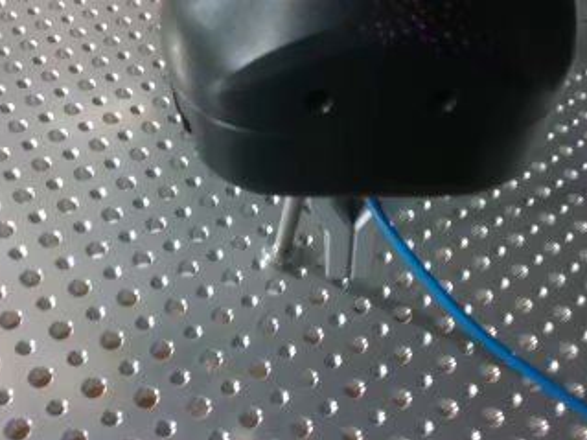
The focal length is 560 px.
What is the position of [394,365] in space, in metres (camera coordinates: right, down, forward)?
(0.044, 0.063, 0.240)

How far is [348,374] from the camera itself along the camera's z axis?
0.233 metres

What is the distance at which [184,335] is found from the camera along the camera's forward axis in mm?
232

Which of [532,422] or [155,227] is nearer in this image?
[532,422]

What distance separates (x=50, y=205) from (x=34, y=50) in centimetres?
10.9

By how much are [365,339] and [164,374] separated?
0.086m

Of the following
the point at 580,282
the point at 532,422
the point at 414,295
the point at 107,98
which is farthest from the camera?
the point at 107,98

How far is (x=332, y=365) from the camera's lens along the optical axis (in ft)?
0.769

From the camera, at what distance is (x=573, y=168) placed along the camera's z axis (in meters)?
0.335

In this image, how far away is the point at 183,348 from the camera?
0.749 feet

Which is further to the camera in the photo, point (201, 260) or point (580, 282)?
point (580, 282)

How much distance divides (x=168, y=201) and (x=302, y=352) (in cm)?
9.8

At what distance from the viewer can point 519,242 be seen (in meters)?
0.294

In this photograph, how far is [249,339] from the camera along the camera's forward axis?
236 mm

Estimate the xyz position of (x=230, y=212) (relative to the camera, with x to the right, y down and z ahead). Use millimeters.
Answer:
(-30, -4, 274)

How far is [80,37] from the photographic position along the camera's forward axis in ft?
1.083

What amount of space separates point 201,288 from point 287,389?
0.058 metres

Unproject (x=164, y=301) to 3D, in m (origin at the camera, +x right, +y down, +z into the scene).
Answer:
(-0.055, 0.035, 0.240)

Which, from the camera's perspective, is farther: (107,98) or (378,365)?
(107,98)

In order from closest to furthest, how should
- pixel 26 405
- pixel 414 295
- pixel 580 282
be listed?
pixel 26 405, pixel 414 295, pixel 580 282

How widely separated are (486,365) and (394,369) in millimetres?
43

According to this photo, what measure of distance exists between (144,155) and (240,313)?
10.2cm

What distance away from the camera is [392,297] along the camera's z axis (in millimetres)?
260
